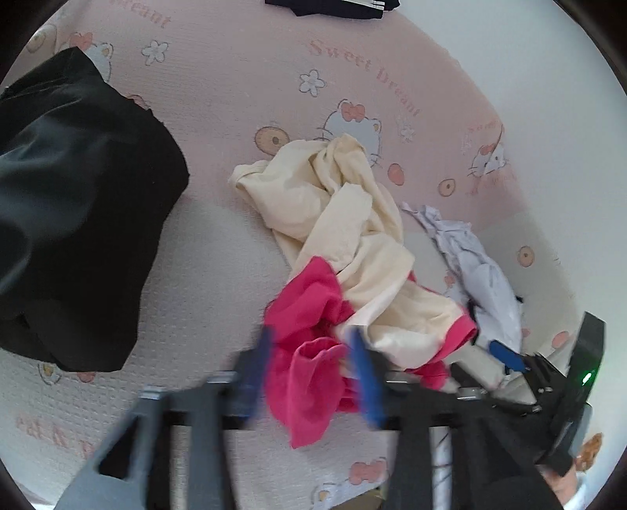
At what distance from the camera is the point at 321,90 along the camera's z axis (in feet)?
1.239

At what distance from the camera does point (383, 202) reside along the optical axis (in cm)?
36.6

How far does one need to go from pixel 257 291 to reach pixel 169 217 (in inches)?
5.30

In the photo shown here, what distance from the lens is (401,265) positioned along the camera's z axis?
287mm

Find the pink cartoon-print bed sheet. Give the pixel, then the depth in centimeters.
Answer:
(220, 98), 32.0 centimeters

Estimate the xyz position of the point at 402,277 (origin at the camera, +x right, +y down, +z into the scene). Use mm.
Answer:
(107, 14, 268)

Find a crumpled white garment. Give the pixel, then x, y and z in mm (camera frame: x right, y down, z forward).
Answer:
[481, 282], at (361, 35, 417)

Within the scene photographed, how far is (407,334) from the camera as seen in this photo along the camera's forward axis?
0.226 metres

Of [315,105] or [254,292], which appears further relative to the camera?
[315,105]

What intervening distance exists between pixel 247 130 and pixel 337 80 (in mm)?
209

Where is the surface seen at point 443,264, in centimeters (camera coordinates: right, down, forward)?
(28.5, -0.4, 46.2)

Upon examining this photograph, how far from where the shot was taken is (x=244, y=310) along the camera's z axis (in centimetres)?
23.3

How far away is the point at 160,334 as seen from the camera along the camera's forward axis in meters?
0.180

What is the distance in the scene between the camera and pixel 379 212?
0.369 meters

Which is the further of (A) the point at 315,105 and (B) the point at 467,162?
(B) the point at 467,162

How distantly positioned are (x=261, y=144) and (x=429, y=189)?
19.54 inches

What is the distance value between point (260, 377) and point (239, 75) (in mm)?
445

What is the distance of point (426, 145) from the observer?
0.545 meters

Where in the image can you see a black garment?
(77, 220)

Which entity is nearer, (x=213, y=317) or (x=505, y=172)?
(x=213, y=317)
